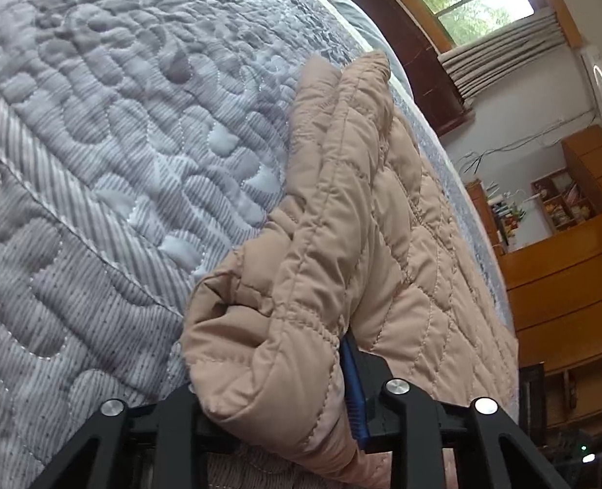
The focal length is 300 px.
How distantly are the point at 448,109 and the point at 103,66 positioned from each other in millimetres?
2992

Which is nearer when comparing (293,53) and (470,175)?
(293,53)

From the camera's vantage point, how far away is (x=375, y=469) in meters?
0.098

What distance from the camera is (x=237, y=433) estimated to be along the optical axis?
2.45 inches

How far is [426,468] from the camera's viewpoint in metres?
0.045

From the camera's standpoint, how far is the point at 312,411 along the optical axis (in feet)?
0.228

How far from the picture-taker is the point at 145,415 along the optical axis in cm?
6.4

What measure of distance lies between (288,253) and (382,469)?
105mm

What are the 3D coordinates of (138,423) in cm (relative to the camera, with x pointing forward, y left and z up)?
(6.1, 4.4, -4.8)

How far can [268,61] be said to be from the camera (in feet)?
0.651

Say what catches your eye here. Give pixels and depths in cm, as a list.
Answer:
- jacket (346, 224): 10.2 cm

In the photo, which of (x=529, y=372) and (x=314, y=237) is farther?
(x=529, y=372)

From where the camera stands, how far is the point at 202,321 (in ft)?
0.259

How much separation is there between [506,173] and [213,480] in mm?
3619

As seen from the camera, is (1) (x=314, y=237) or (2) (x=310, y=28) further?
(2) (x=310, y=28)

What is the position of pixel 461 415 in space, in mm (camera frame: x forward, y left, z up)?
(66, -46, -48)

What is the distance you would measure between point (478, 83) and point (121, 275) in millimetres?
3059

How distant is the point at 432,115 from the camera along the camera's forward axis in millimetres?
2477
